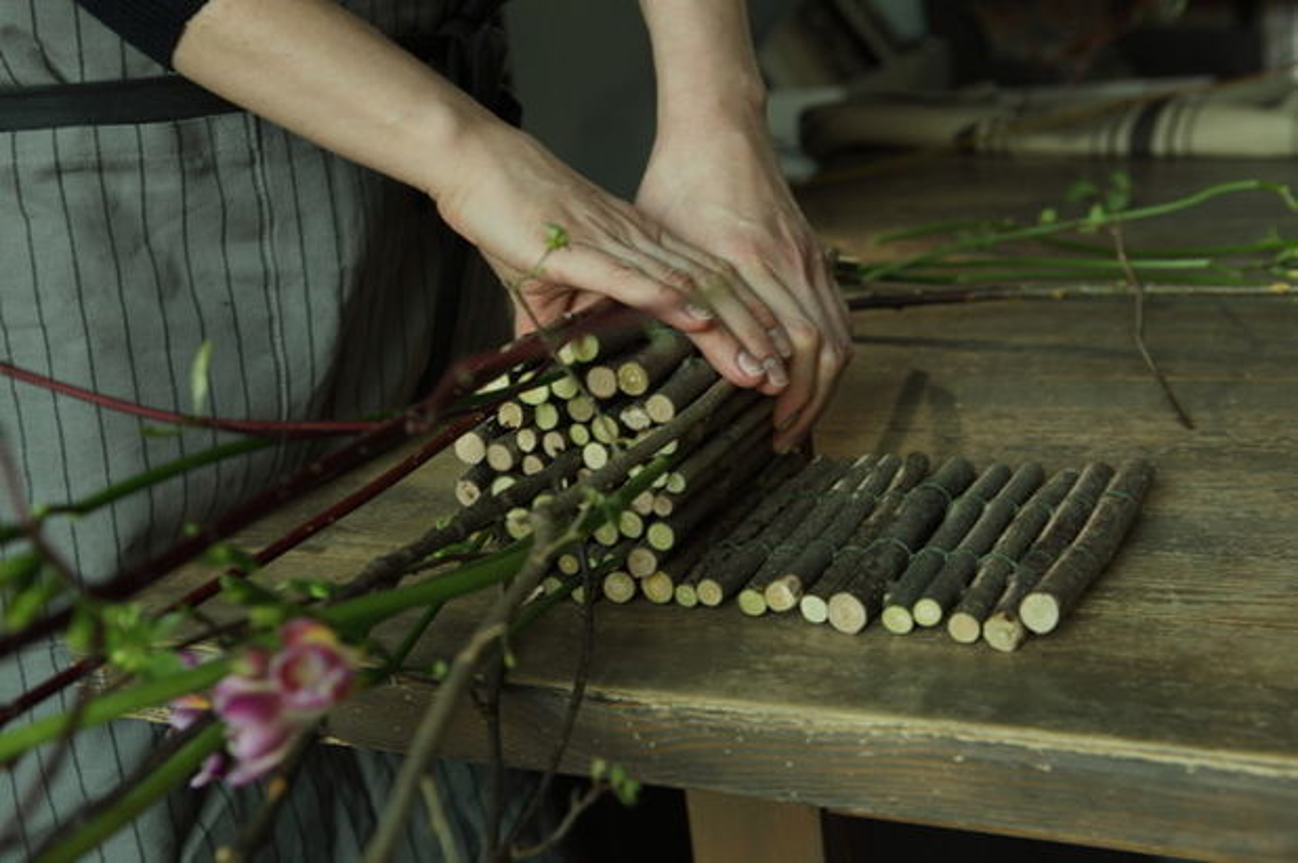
Tell me: the bundle of sticks at pixel (790, 504) or the twig at pixel (1141, 326), which is nearer the camera?
Answer: Between the bundle of sticks at pixel (790, 504) and the twig at pixel (1141, 326), the one closer to the camera is the bundle of sticks.
Now find how far the bundle of sticks at pixel (790, 504) is from the cut stick at pixel (1044, 557).
Answer: The Euclidean distance from the cut stick at pixel (1044, 557) to the bundle of sticks at pixel (790, 504) measures 133 mm.
Determine the length of the bundle of sticks at pixel (790, 504).
Answer: The span of the bundle of sticks at pixel (790, 504) along its longest direction is 284 mm.
Depth reading at the cut stick at pixel (1044, 557)?
Answer: Seen from the camera, the cut stick at pixel (1044, 557) lies at a depth of 1051 mm.
